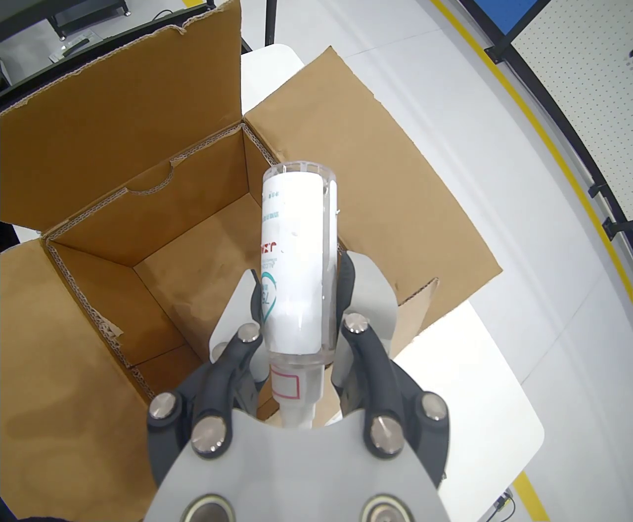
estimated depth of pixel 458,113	54in
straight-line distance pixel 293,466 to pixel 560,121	97in
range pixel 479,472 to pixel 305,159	24in
